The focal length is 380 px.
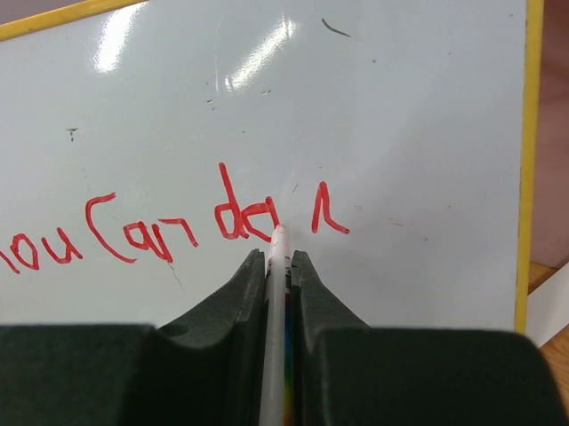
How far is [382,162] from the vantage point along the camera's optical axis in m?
0.181

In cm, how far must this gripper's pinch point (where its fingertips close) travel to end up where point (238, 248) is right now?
6.5

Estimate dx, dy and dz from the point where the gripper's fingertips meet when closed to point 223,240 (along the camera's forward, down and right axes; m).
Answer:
(0.059, -0.004, -0.032)

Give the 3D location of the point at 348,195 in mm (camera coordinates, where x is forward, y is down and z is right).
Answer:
(190, -9, 32)

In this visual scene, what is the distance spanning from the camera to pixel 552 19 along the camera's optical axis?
253 mm

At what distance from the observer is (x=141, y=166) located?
19.3 cm

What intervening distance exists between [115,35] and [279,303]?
0.444 feet

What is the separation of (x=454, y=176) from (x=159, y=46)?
0.147 metres

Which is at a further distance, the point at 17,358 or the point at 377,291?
the point at 377,291

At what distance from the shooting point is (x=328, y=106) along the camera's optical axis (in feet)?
0.560

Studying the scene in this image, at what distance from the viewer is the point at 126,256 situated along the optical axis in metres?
0.219

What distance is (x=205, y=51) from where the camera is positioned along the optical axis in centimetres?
16.5

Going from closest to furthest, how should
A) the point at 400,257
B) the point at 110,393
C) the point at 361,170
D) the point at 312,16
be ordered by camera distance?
the point at 110,393 → the point at 312,16 → the point at 361,170 → the point at 400,257

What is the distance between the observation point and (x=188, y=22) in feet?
0.526

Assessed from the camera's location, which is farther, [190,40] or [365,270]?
[365,270]

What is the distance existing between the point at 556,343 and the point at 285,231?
0.229m

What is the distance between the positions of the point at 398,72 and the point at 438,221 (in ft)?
0.254

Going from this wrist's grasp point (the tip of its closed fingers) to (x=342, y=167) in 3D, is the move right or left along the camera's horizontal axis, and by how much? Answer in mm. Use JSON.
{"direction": "right", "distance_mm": 29}

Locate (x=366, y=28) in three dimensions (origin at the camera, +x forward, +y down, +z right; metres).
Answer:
(0.155, -0.076, 0.034)

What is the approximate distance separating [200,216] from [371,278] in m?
0.099

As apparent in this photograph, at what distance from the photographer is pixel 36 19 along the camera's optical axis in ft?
0.544

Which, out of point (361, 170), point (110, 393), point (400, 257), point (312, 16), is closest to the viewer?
point (110, 393)

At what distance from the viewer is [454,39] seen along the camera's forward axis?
153mm

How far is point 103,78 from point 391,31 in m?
0.128

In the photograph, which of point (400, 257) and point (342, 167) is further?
point (400, 257)

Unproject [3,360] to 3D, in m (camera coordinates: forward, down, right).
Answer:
(0.034, 0.013, -0.024)

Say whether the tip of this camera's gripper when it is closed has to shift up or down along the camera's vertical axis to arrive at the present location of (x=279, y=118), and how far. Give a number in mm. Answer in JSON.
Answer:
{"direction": "up", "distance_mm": 62}
